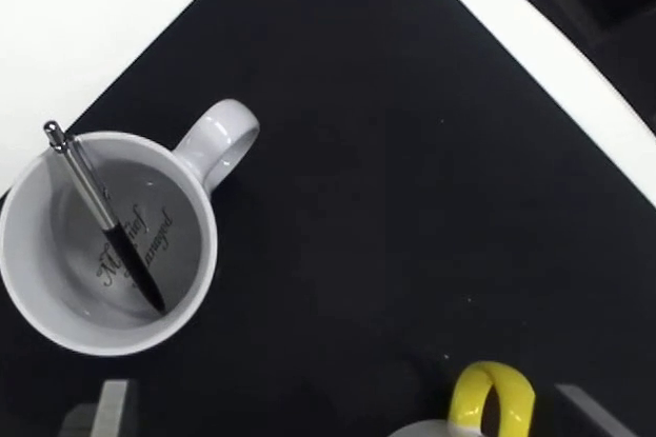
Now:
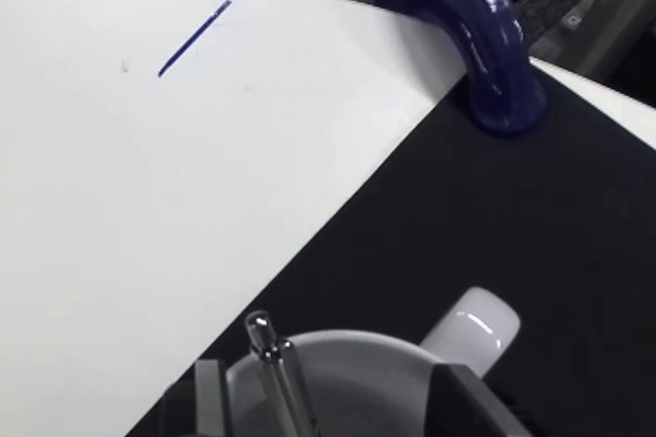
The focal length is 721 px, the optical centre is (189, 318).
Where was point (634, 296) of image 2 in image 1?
[391, 101]
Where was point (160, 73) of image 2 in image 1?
out of view
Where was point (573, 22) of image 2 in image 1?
out of view
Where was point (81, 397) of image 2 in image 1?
out of view
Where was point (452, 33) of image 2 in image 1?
out of view
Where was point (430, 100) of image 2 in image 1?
out of view
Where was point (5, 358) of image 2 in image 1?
out of view
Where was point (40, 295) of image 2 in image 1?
out of view
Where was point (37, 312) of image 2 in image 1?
out of view
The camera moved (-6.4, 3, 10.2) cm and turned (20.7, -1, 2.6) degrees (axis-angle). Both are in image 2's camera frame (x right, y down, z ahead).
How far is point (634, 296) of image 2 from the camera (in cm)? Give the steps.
Same point in image 1: (391, 101)
Lens distortion: small
With the camera's turn undone = (391, 101) rotated by (-20.7, 1, -2.6) degrees = (392, 359)
Parallax in x = 392 − 634 = -242 px
Pixels from centre = 392 − 189 = 203 px
Depth = (focal length × move right − pixels from centre × move ahead) ÷ parallax = (721 × (-6.4) − 203 × 10.2) ÷ (-242) = (-4614.4 − 2070.6) ÷ (-242) = -6685 ÷ (-242) = 27.6 cm
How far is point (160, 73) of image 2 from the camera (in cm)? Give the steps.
Same point in image 1: out of view, so can't triangulate
Depth by eye ≈ 32.5 cm
